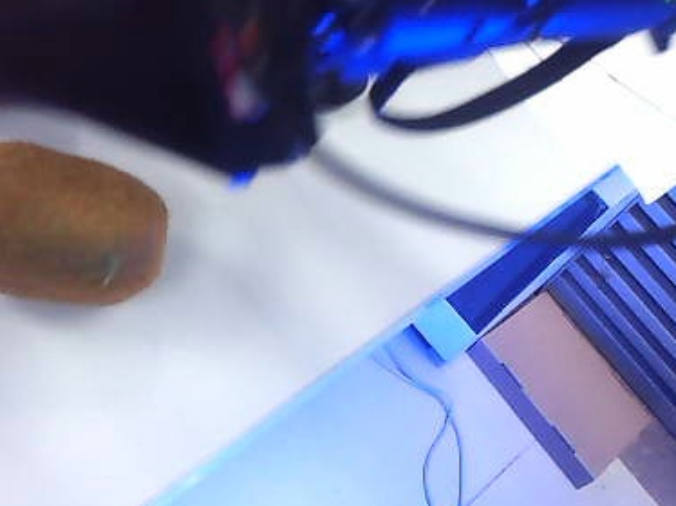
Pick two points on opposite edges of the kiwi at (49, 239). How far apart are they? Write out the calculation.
Physical size ≈ 5.1 cm
Edges: (33, 300), (73, 155)
Size in pixels = √((73 − 33)² + (300 − 155)²) = 150 px
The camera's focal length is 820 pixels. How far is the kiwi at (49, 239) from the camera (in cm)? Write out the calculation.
Distance from the camera = focal length × physical size ÷ size in pixels = 820 × 5.1 ÷ 150 = 27.9 cm
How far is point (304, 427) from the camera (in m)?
1.10
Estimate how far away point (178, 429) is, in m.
0.30
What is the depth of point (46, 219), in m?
0.26
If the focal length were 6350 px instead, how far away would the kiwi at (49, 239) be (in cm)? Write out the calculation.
Distance from the camera = focal length × physical size ÷ size in pixels = 6350 × 5.1 ÷ 150 = 215.9 cm
